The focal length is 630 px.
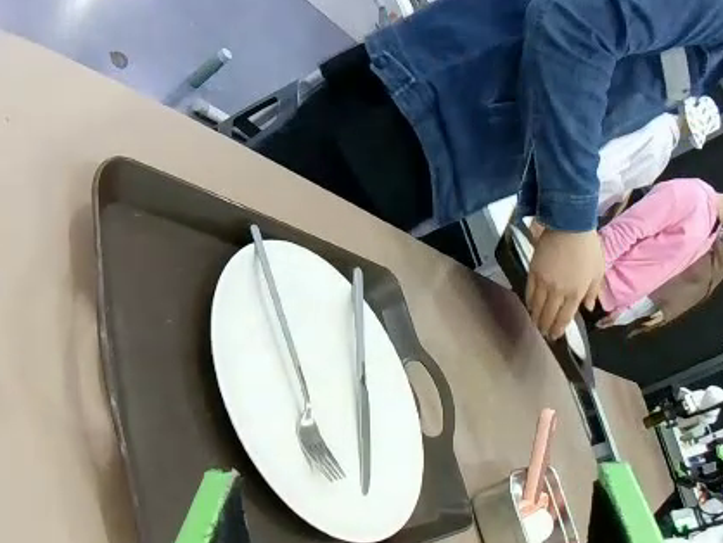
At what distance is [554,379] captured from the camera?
115.6 centimetres

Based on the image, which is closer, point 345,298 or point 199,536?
point 199,536

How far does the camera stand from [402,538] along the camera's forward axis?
491 mm

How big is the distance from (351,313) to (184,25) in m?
1.998

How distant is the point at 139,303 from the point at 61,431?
11.0cm

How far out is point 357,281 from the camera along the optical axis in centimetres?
59.4

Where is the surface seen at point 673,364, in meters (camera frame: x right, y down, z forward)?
(2.243, 0.651, 4.109)

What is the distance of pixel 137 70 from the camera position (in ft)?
6.092

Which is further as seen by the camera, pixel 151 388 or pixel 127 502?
pixel 151 388

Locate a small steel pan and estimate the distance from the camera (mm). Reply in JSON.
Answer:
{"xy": [502, 528], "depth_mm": 607}

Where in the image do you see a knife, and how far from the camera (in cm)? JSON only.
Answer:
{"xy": [360, 377], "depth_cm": 54.4}

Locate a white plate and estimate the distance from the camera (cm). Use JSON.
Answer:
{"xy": [248, 421], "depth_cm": 40.1}

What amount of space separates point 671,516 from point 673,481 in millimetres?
319

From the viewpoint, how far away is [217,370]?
0.390 meters

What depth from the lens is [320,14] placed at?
338.8cm

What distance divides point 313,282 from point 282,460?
180 millimetres

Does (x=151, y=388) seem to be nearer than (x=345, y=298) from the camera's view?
Yes

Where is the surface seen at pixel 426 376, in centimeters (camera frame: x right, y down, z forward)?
(7.3, 11.8, 70.3)

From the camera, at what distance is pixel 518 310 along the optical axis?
1.161 m

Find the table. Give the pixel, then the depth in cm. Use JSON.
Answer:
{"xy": [23, 317], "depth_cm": 31.2}

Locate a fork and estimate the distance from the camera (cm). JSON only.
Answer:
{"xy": [312, 431], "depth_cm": 45.4}

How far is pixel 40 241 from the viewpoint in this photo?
13.57 inches
